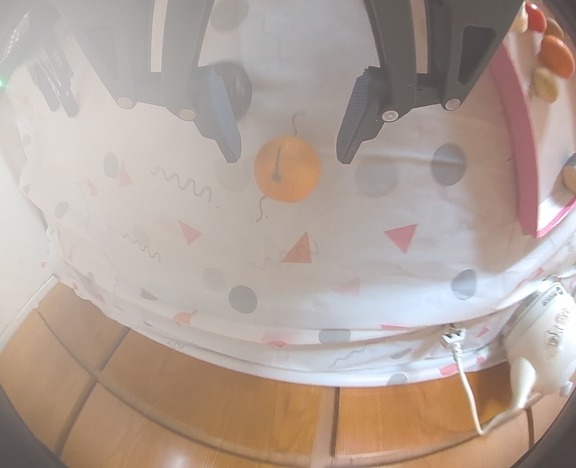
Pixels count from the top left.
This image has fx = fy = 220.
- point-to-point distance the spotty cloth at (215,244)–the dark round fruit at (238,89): 0.13 metres
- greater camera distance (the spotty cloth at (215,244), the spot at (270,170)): The spotty cloth at (215,244)
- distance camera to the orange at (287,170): 0.12 metres
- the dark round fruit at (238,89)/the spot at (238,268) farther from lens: The spot at (238,268)
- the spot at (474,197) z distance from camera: 0.12 metres
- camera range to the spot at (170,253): 0.21 metres
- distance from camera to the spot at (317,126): 0.13 metres
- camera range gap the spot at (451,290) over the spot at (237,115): 0.03 metres
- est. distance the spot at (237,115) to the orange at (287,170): 0.05 metres
